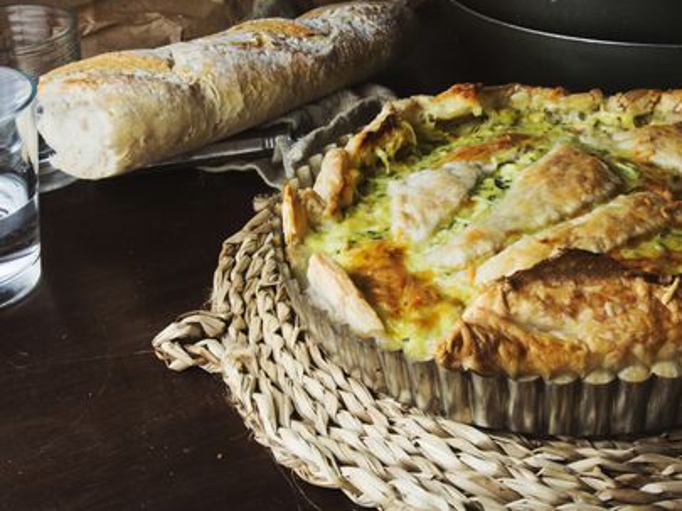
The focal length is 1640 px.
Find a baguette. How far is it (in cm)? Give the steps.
Pixel: (206, 86)
Edge pixels: (41, 134), (401, 26)
Apparent span = √((401 − 41)² + (134 − 26)²) = 376 px
Real span ≈ 23.1 cm
Distance = focal length × real span ÷ apparent span = 1640 × 23.1 ÷ 376 = 100.8 cm
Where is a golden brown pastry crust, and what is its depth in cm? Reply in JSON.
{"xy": [596, 287], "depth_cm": 76.3}
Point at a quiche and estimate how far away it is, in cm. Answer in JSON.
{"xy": [564, 231], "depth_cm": 80.9}
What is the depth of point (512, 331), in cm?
74.6
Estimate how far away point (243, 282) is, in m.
0.873
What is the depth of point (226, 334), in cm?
84.9
